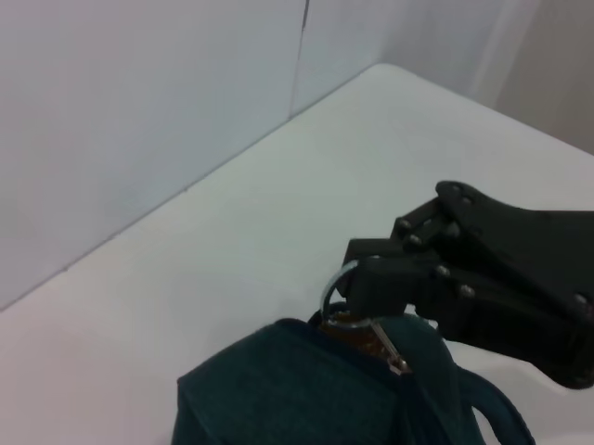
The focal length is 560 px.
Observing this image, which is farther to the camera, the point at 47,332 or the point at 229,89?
the point at 229,89

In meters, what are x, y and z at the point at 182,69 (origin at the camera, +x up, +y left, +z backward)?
(0.119, 0.083, -0.434)

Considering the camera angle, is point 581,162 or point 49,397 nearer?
point 49,397

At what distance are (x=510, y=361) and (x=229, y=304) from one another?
226mm

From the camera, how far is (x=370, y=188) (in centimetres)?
57.1

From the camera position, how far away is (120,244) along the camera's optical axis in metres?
0.476

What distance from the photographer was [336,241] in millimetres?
512

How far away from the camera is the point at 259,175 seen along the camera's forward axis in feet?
1.840

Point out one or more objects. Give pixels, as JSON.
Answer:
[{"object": "ring", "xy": [333, 283]}, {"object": "bag", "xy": [306, 390]}]

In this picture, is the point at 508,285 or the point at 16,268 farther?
the point at 16,268

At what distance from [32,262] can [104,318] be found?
0.065 m

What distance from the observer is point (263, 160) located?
577 millimetres

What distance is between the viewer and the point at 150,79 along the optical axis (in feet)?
1.351

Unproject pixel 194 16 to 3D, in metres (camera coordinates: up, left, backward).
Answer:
(0.152, 0.070, -0.413)

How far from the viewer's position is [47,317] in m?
0.419

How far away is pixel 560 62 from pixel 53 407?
1243 millimetres

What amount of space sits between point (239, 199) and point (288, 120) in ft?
0.462

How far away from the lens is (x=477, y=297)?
0.684 feet
